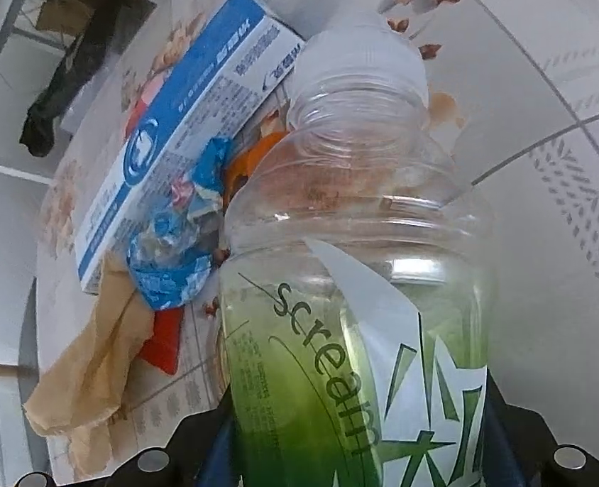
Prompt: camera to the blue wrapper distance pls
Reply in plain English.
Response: Depth: 21.9 cm.

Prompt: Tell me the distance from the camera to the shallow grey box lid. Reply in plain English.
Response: I don't see any shallow grey box lid in this image.

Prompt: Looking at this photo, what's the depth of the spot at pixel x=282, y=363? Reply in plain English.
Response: Close to 9.1 cm.

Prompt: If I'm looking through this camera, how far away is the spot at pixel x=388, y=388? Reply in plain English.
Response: Depth: 8.3 cm.

